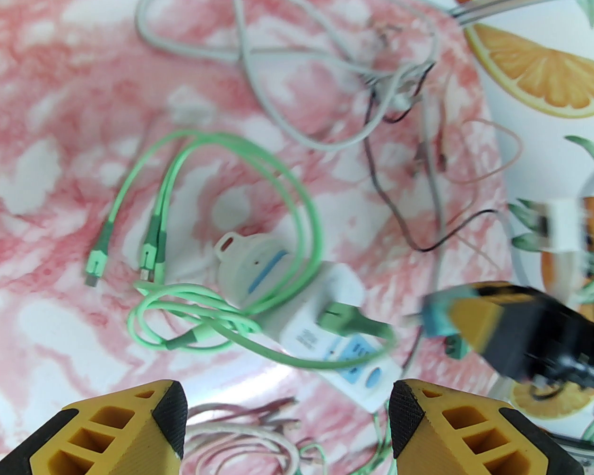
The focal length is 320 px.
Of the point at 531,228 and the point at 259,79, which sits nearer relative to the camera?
the point at 259,79

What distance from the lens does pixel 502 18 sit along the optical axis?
37.2 centimetres

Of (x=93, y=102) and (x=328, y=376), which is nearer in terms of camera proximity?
(x=93, y=102)

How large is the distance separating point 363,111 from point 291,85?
0.075m

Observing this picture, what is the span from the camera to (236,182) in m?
0.205

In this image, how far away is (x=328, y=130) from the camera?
24.5cm

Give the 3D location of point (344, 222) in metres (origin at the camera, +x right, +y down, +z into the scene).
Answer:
(0.038, -0.012, 0.255)

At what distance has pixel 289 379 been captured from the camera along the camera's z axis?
0.231 meters

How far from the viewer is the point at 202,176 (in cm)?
19.3

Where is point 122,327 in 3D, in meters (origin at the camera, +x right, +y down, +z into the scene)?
(-0.105, 0.055, 0.166)

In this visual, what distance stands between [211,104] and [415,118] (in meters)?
0.221

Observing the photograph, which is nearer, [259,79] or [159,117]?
[159,117]

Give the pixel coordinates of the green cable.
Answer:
(315,231)

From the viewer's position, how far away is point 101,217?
6.26 inches

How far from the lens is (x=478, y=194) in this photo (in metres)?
0.395

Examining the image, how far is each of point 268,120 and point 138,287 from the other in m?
0.142

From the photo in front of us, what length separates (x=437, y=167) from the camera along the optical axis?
331mm

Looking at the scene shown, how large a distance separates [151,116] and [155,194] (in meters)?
0.050

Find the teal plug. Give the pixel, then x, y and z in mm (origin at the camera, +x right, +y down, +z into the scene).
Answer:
(437, 321), at (103, 61, 211)
